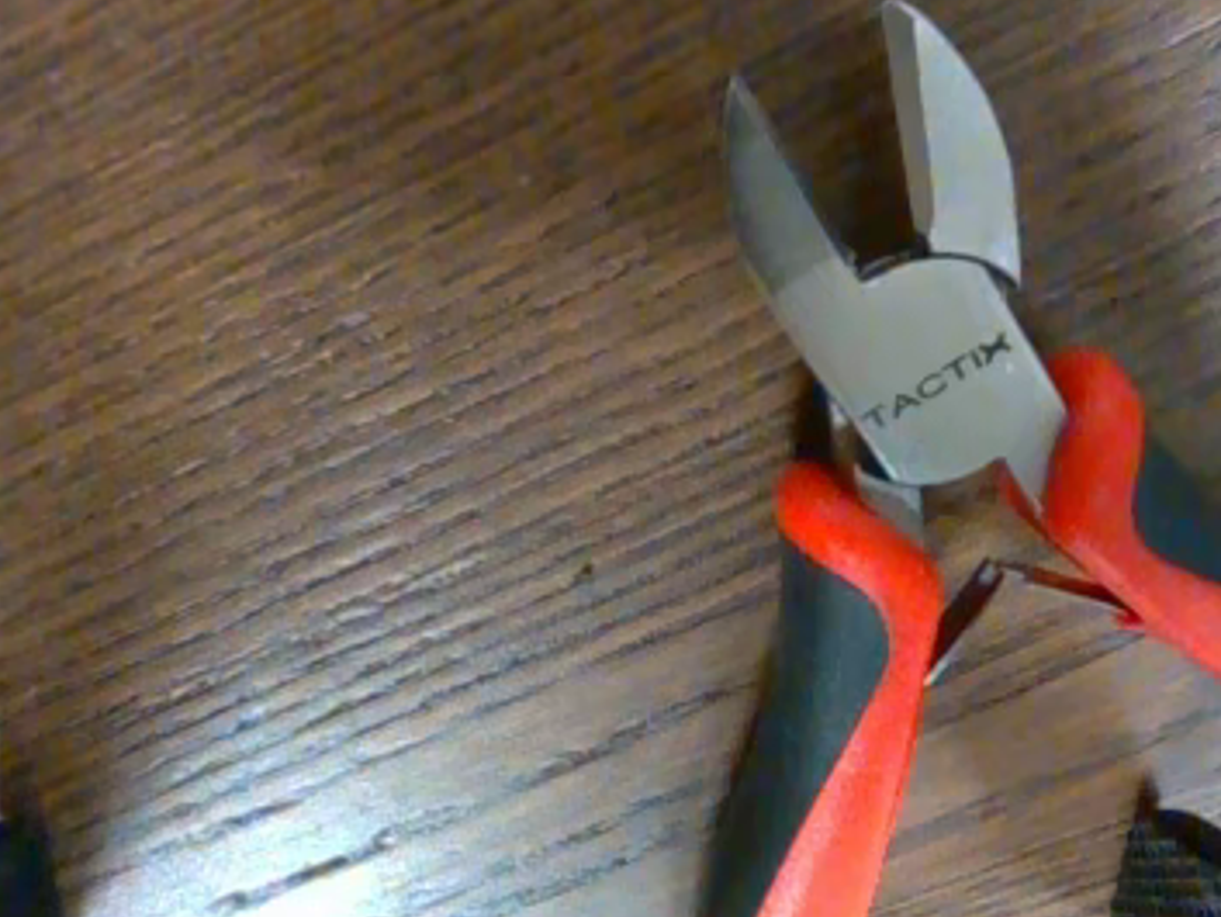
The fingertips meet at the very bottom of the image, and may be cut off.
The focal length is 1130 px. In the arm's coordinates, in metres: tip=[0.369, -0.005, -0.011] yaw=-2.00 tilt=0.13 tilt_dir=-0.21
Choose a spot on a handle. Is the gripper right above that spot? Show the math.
Handle: pixel (811, 811)
Going straight down, the gripper lands at: (585, 864)
Error right in the picture ≈ 0.017 m
Error up in the picture ≈ 0.013 m
Picture right, in the arm's axes = (cos(yaw), sin(yaw)) = (cos(-2.00), sin(-2.00)) = (-0.416, -0.909)
Picture up, in the arm's axes = (-sin(yaw), cos(yaw)) = (0.909, -0.416)
Move = error right × picture right + error up × picture up = 0.017 × (-0.416, -0.909) + 0.013 × (0.909, -0.416) = (0.005, -0.021) m
Goal = tip + move = (0.369, -0.005) + (0.005, -0.021) = (0.374, -0.026) m
Distance to move = √(0.005² + (-0.021)²) = 0.022 m
Lined up (within 0.02 m)? 0.022 ≥ 0.02, so no
